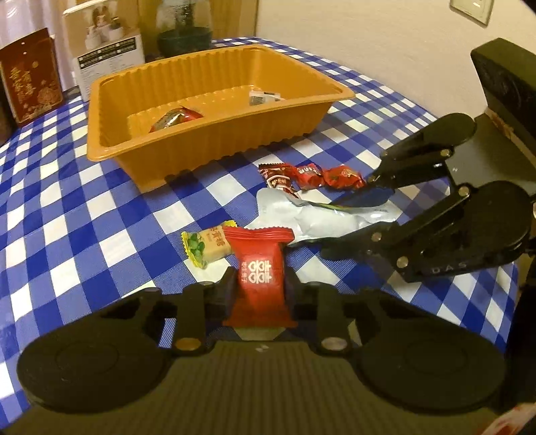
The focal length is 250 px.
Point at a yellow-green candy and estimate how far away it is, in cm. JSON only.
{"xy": [206, 244], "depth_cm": 17.5}
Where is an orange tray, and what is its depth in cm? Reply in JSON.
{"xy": [214, 140], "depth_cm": 21.6}
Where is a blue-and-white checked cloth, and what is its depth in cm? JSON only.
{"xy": [67, 218], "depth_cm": 18.4}
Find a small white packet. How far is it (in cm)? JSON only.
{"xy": [263, 96], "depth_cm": 30.3}
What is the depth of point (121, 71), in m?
0.27
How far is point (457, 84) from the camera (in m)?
0.33
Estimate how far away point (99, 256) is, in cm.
16.7
